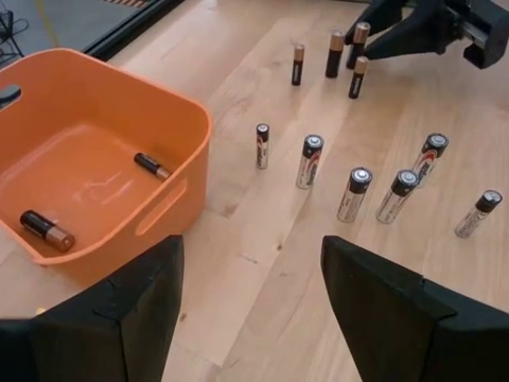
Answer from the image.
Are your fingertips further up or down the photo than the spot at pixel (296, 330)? Up.
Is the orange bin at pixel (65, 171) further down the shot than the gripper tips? No.
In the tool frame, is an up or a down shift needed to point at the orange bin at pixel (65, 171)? down
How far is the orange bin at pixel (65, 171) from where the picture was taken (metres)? 0.315
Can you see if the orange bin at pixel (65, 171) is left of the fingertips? Yes.
